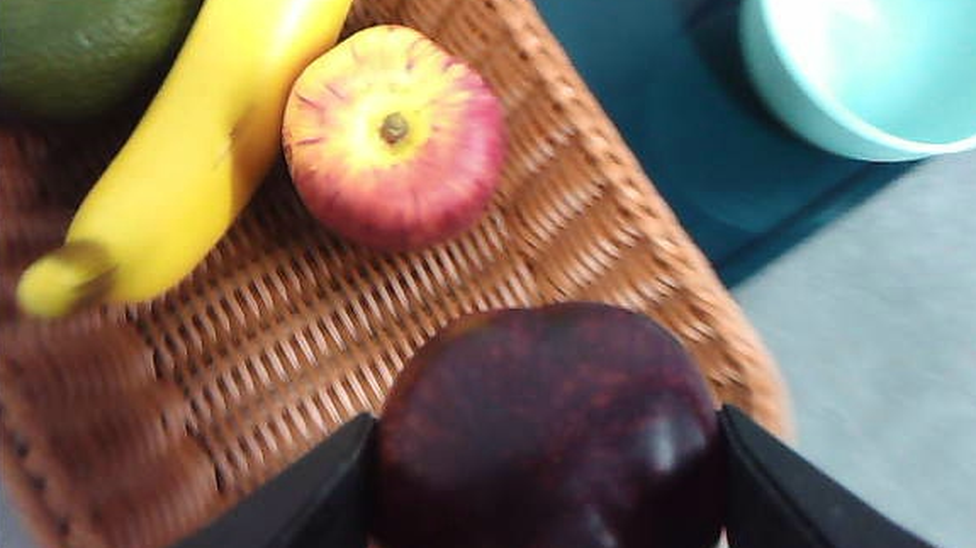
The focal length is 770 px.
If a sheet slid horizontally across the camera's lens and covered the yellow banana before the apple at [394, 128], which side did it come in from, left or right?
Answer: left
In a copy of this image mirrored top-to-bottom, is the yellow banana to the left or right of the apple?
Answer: left
